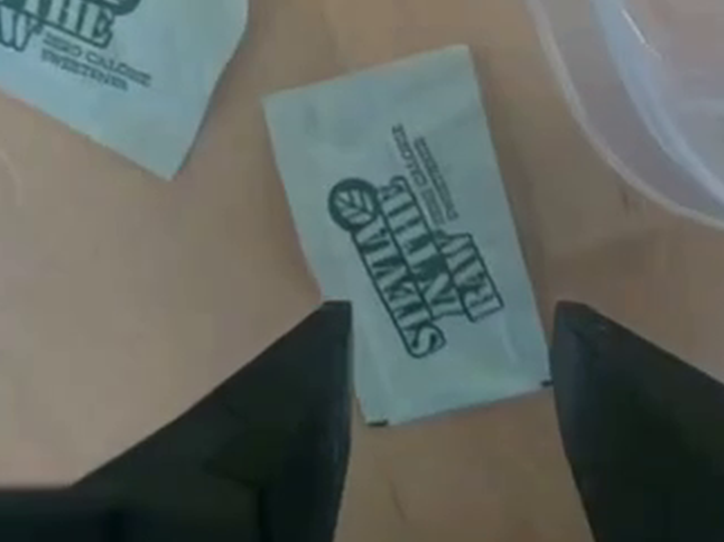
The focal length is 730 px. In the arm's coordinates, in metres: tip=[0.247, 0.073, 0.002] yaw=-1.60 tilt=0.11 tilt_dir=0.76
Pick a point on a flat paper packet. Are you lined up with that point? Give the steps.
Flat paper packet: at (413, 234)
Where the gripper would land: (462, 305)
Error right in the image ≈ -0.008 m
Error up in the image ≈ 0.013 m
Image right, in the arm's axes = (cos(yaw), sin(yaw)) = (cos(-1.60), sin(-1.60)) = (-0.029, -1.000)
Image up, in the arm's axes = (-sin(yaw), cos(yaw)) = (1.000, -0.029)
Move = error right × image right + error up × image up = -0.008 × (-0.029, -1.000) + 0.013 × (1.000, -0.029) = (0.013, 0.008) m
Goal = tip + move = (0.247, 0.073) + (0.013, 0.008) = (0.260, 0.081) m
Length of the move = √(0.013² + 0.008²) = 0.015 m
Lined up (within 0.02 m)? 0.015 < 0.02, so yes
